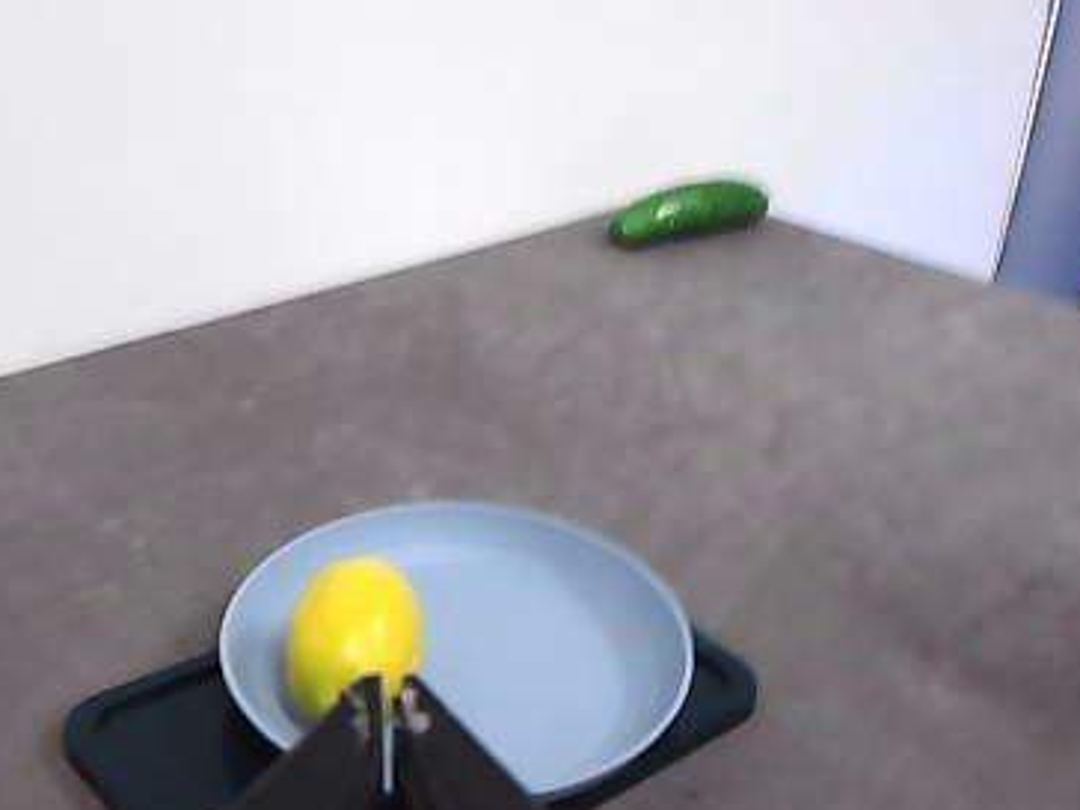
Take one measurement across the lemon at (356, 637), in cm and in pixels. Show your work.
True size ≈ 5.4 cm
Opposite edges: (286, 637), (419, 637)
Size in the image = 419 - 286 = 133 px
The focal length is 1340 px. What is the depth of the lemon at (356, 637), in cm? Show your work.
Distance from the camera = focal length × true size / size in the image = 1340 × 5.4 / 133 = 54.4 cm
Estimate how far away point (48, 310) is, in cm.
84.5
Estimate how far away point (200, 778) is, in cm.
53.0
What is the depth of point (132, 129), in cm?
82.8
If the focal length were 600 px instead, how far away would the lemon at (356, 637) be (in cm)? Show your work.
Distance from the camera = focal length × true size / size in the image = 600 × 5.4 / 133 = 24.4 cm
